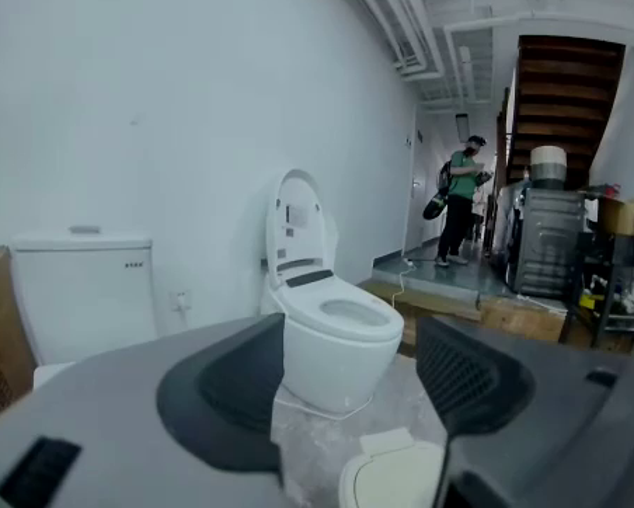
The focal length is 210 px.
### Given the surface at x=436, y=169 and the surface at x=312, y=330, return the one farther from the camera.
the surface at x=436, y=169

### Length of the straight line joining the surface at x=376, y=171 and the surface at x=312, y=330? Measure in centimetres. A rough figure will do. Don't use digits.
one hundred fifty centimetres

### Checking: how far is the surface at x=349, y=235 from my camera right now? Measure in centimetres. A rough figure will do. Don't use digits.
one hundred fifty-nine centimetres

### The surface at x=369, y=359 vs the surface at x=376, y=171, which is nearer the lens?
the surface at x=369, y=359

### Depth reading at the surface at x=334, y=49? Measure in centimetres. A rough figure will do. Don't use digits.
one hundred centimetres

### Tell me the distance between the camera and the surface at x=328, y=131. Measure in centimetres. A rough figure will do. Don't use digits.
one hundred seventeen centimetres

